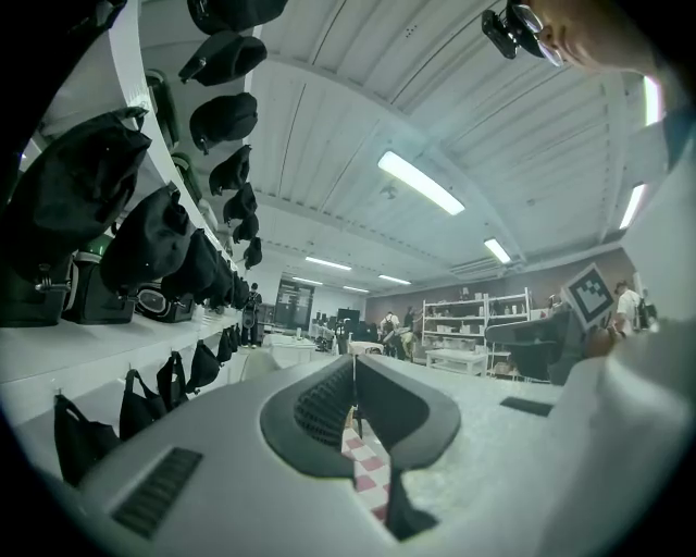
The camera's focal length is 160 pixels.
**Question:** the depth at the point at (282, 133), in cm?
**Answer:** 131.1 centimetres

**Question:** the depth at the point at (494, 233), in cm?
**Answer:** 240.0 centimetres

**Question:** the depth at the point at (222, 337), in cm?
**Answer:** 90.2 centimetres

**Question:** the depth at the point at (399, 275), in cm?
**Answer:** 488.1 centimetres

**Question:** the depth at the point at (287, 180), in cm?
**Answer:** 198.1 centimetres

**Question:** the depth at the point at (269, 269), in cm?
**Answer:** 444.1 centimetres

